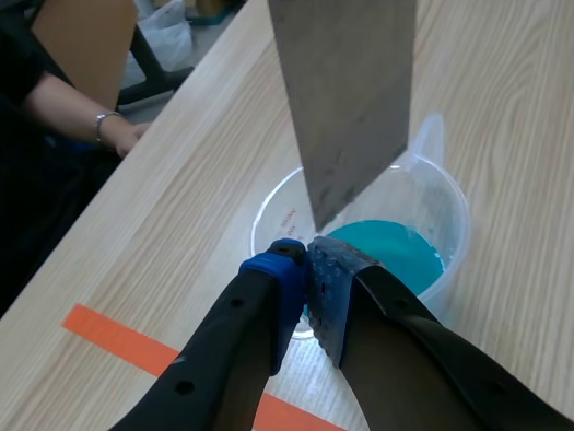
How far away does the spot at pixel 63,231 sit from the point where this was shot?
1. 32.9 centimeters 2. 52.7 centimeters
2
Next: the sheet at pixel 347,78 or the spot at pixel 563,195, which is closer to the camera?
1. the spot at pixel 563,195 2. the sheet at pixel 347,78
2
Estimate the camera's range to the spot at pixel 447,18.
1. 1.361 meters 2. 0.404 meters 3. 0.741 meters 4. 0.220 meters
2
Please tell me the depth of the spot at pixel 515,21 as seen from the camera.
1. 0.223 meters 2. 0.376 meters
2
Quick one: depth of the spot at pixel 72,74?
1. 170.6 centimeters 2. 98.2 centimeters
2
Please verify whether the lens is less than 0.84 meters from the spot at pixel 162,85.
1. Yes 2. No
2
